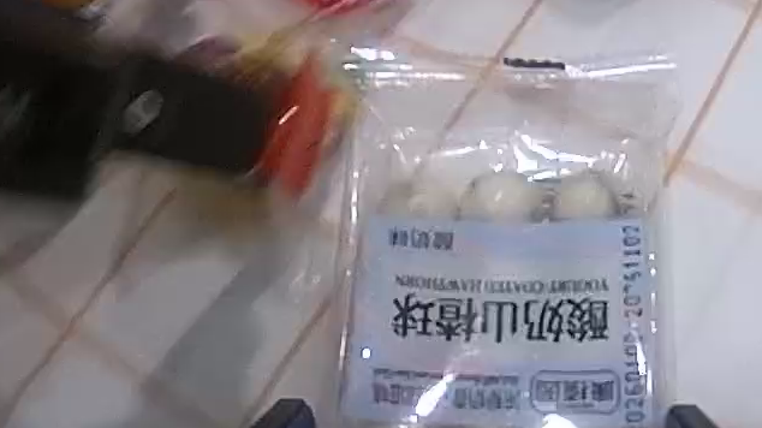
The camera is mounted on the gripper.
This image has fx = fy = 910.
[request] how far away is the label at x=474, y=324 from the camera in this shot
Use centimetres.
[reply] 16.6
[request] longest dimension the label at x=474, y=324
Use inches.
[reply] 2.2
